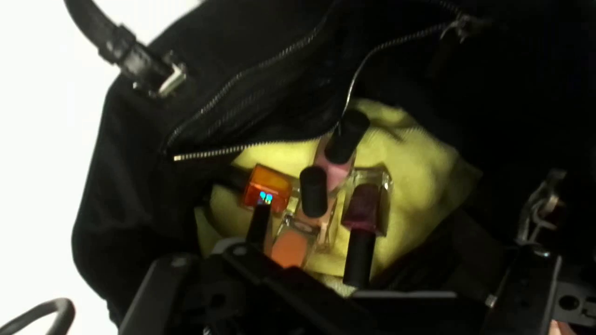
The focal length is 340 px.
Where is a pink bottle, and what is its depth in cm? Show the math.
Position in the image: (334, 158)
Edge pixels: (327, 176), (354, 110)
Size in pixels = sqrt((354 - 327)^2 + (176 - 110)^2) = 71 px
Actual size ≈ 4.7 cm
Depth = focal length * actual size / size in pixels = 340 * 4.7 / 71 = 22.5 cm
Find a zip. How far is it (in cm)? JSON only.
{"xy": [439, 28], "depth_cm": 17.5}
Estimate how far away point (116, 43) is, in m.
0.15
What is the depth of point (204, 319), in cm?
11.4
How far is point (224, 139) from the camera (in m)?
0.21
